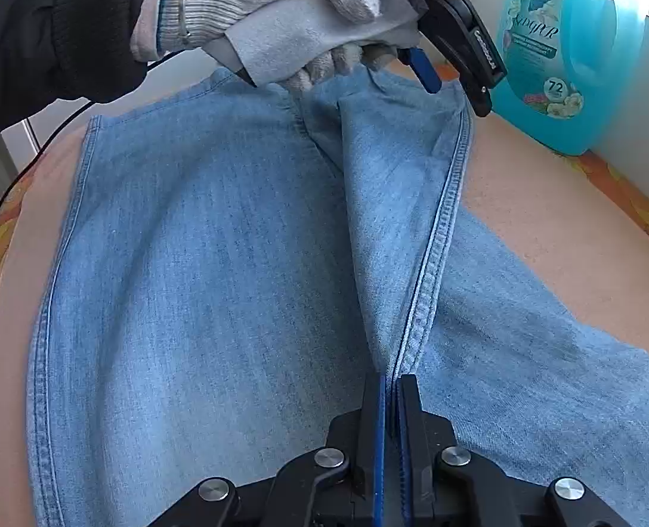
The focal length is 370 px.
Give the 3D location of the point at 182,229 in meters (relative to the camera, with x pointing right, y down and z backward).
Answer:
(-0.088, -0.022, -0.215)

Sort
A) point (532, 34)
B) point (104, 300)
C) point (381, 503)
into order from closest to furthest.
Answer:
1. point (381, 503)
2. point (104, 300)
3. point (532, 34)

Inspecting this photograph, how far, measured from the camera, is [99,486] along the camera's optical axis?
116 millimetres

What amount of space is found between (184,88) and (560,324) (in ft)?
1.43

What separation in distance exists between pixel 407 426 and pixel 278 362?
0.09 meters

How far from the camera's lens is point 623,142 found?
0.28m

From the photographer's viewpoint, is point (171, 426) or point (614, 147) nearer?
point (171, 426)

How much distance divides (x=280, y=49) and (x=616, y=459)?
24.9 cm

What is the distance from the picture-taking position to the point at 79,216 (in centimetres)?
24.1

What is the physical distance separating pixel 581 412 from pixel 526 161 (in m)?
0.24

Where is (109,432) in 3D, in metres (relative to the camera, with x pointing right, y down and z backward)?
(-0.101, 0.072, -0.133)

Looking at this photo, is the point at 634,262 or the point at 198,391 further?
the point at 634,262

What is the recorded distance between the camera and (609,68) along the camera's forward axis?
234 millimetres

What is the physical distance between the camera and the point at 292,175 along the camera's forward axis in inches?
9.92

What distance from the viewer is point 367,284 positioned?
0.15 meters

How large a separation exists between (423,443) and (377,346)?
2.18 inches

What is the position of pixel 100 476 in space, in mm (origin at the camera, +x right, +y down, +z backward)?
(-103, 87, -119)

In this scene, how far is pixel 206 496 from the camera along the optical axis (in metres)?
0.06

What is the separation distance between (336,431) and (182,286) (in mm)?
132

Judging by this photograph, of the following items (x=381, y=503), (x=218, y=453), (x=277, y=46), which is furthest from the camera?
(x=277, y=46)

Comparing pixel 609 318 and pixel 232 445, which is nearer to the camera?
pixel 232 445

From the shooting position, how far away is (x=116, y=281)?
19.5 centimetres

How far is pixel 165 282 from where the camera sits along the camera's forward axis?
0.19 m
